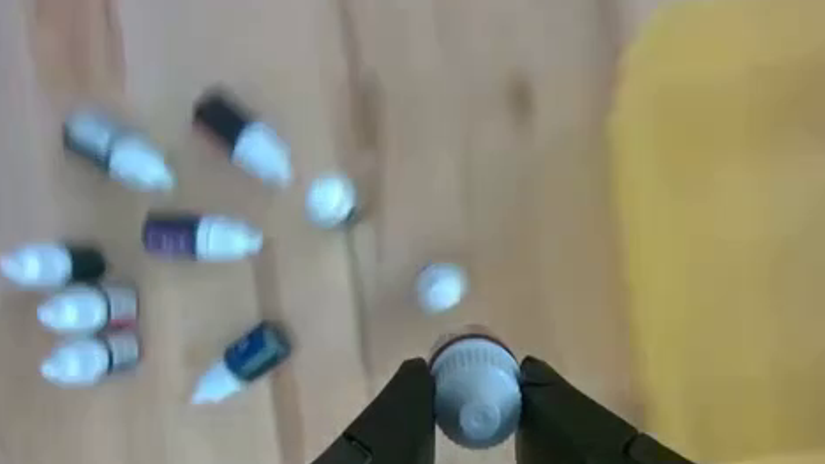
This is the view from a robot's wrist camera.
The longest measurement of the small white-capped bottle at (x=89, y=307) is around 1.6 inches.
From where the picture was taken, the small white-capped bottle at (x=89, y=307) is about 9.0 inches away.
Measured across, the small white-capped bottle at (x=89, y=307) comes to 0.8 inches.
